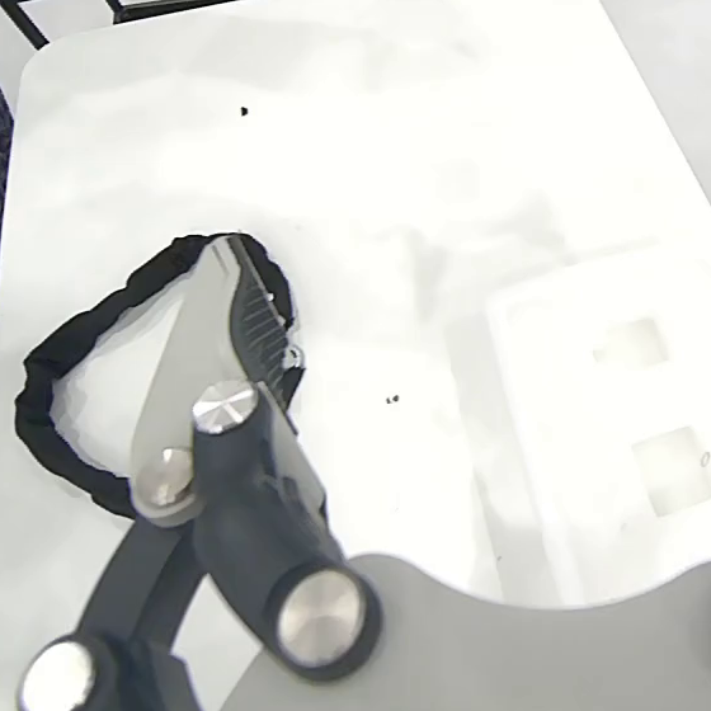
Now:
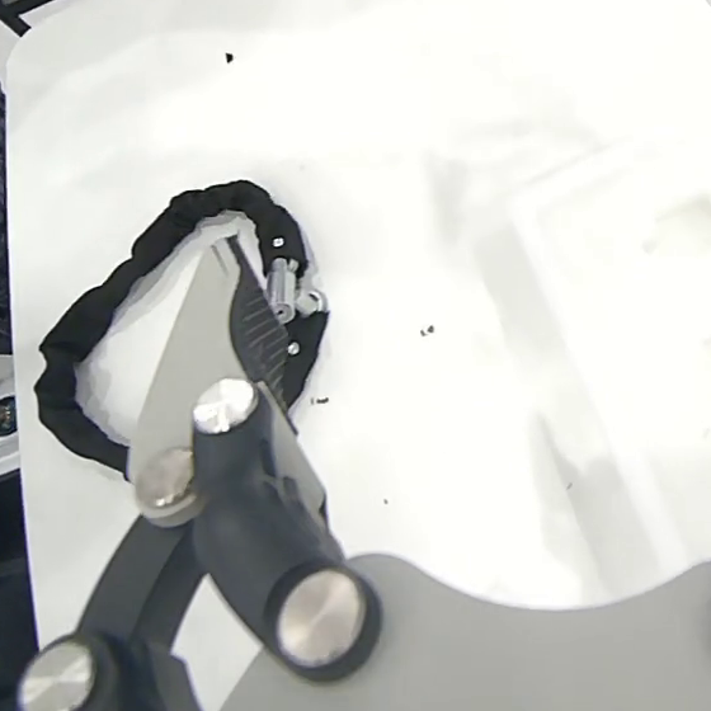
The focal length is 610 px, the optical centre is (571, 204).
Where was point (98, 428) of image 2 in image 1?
[68, 445]
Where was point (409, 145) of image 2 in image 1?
[400, 224]
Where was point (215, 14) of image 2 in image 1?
[234, 67]
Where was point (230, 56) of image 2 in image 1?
[245, 110]
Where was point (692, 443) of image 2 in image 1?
[610, 533]
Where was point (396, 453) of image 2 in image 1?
[348, 508]
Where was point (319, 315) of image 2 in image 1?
[296, 371]
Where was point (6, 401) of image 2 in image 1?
out of view
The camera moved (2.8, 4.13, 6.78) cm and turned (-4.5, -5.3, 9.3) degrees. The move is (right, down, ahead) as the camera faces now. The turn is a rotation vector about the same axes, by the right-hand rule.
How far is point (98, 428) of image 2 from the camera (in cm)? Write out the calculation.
Match in image 1: (68, 445)
Lens distortion: too large to triangulate
Estimated depth: about 38.5 cm
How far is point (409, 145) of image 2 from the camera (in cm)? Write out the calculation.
Match in image 1: (400, 224)
Lens distortion: small
Without the rotation = (400, 224) rotated by (4.5, 5.3, -9.3) degrees = (461, 199)
Disparity in y = 199 - 145 = 54 px
Pixels from centre = 199 - 204 = -5 px
Depth = (focal length * move down - pixels from centre * move ahead) / disparity = (610 * 4.13 - (-5) * 6.78) / 54 = (2519.3 - (-33.9)) / 54 = 2553.2 / 54 = 47.3 cm
